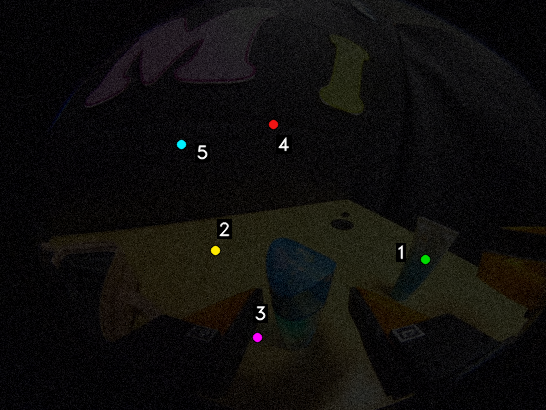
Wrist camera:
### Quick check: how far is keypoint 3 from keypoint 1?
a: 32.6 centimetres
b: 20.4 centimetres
b

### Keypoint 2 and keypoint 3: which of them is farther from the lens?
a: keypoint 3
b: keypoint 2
b

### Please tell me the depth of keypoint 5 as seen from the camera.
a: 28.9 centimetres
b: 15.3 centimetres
a

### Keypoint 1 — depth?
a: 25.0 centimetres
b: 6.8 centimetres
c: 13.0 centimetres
c

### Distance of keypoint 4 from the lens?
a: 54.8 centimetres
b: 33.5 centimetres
b

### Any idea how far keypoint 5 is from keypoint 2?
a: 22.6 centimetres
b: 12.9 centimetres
a

